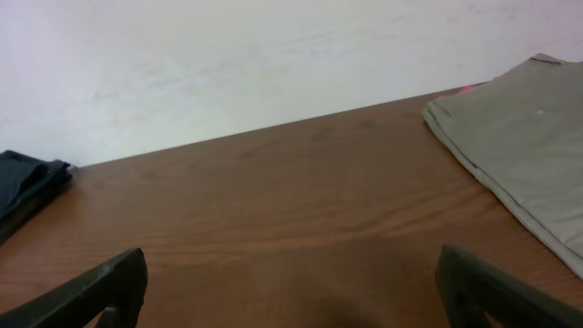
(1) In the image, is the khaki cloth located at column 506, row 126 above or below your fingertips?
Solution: above
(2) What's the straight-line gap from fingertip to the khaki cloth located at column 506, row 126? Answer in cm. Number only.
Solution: 42.8
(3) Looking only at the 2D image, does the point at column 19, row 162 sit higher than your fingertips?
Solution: yes
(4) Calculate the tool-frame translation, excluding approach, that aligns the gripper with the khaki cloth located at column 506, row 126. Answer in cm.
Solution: 29.1 to the right; 4.8 down
